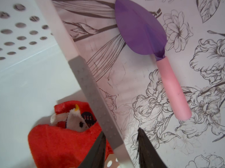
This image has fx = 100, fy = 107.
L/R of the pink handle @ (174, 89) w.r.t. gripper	Right.
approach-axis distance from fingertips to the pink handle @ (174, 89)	0.062 meters.
